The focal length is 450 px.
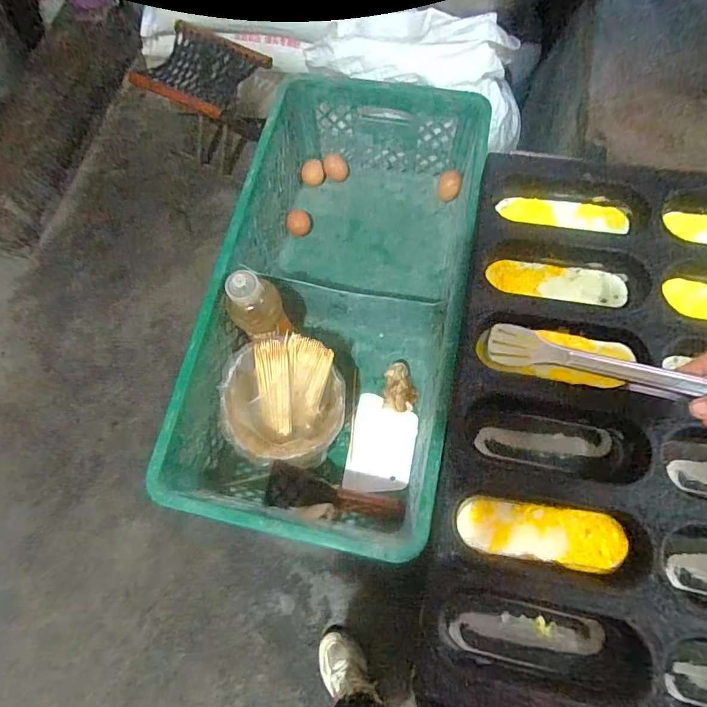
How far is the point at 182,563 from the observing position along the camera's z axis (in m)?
1.174

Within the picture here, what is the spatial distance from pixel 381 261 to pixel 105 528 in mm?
1026

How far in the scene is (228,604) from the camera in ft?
3.716

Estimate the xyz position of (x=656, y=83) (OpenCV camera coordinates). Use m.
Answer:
(0.460, -0.410, 0.689)

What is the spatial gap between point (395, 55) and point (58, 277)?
128.4 centimetres

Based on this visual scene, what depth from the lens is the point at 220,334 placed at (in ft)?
2.064

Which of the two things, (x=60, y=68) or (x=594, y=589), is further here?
(x=60, y=68)

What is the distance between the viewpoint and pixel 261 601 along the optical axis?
43.71 inches

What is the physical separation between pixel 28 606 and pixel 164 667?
373 millimetres

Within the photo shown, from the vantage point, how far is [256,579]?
1128 mm

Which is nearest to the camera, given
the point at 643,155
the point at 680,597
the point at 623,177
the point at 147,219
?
the point at 680,597

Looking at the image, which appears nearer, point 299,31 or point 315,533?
point 315,533

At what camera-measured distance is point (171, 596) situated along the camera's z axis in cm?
115.2

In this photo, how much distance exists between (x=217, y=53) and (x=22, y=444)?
1.248 metres

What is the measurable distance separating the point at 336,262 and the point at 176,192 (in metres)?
1.021

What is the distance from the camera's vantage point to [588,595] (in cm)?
43.4

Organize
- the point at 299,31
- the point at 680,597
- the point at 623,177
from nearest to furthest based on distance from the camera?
1. the point at 680,597
2. the point at 623,177
3. the point at 299,31

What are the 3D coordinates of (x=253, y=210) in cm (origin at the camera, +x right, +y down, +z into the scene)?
(-14.5, -20.9, 65.9)

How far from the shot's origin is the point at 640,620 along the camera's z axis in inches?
16.29

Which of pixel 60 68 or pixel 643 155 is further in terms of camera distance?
pixel 60 68

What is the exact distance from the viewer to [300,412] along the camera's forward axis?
66.9cm

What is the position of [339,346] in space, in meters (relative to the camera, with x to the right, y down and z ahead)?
(-0.024, -0.013, 0.778)

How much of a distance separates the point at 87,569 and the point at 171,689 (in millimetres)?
358
